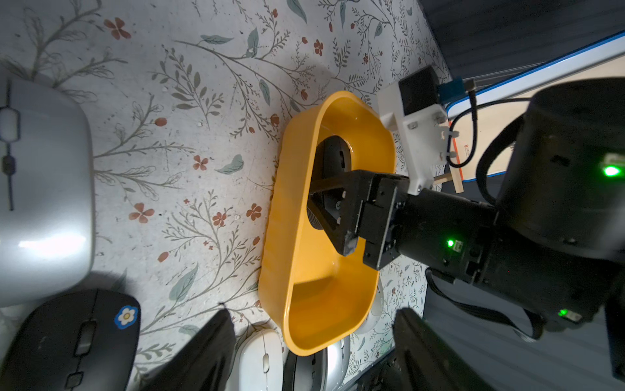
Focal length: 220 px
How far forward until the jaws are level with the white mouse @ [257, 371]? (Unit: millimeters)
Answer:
Approx. 57 mm.
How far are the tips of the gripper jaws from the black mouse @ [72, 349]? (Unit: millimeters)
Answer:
141 mm, roughly.
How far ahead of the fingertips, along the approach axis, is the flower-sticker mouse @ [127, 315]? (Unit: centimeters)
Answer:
Roughly 3.3 cm ahead of the tips.
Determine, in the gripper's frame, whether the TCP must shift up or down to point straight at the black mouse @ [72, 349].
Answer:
Move down.
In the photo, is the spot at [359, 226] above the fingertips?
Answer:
Yes.
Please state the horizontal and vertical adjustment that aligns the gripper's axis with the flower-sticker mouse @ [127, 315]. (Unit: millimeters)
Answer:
Shift 122 mm left and 44 mm down.
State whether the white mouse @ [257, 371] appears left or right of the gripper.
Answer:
That's left.
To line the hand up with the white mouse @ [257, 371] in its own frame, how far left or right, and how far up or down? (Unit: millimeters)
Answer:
You'd move 53 mm left and 154 mm down.
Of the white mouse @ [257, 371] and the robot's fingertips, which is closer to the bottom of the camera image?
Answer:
The white mouse @ [257, 371] is closer to the bottom edge than the robot's fingertips.
